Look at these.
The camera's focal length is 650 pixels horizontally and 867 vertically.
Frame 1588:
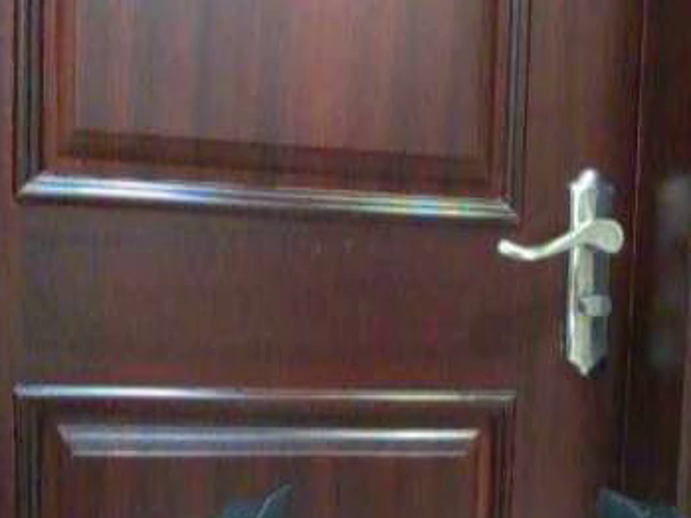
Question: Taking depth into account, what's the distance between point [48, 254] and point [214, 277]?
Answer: ~0.143 m.

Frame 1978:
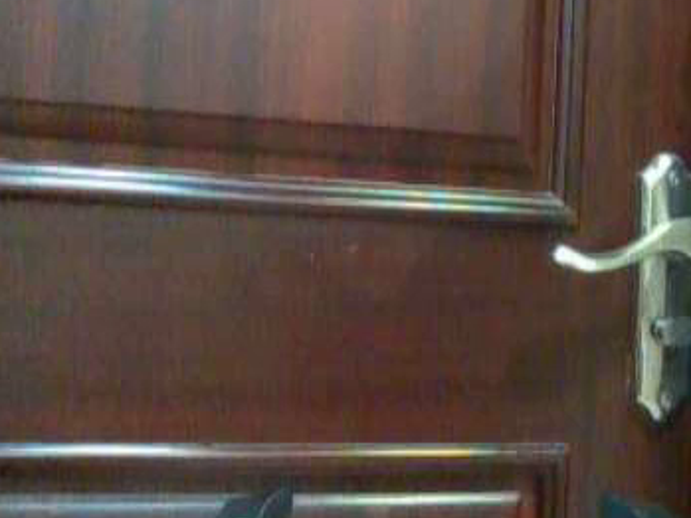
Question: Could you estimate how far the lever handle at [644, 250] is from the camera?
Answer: ~0.423 m.

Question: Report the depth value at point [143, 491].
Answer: ~0.457 m.

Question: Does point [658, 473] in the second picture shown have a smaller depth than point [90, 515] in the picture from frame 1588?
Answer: Yes.

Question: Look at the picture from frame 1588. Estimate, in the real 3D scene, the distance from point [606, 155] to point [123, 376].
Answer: ~0.483 m.

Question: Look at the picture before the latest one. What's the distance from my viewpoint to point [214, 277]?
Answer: ~0.606 m.

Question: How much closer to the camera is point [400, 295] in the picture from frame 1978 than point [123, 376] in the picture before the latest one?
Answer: 0.144 m.

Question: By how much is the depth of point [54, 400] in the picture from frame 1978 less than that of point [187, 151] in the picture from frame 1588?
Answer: 0.151 m.

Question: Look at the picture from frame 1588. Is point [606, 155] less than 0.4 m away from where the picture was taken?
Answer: No.

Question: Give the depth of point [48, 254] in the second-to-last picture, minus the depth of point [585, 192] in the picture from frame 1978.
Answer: 0.135 m.

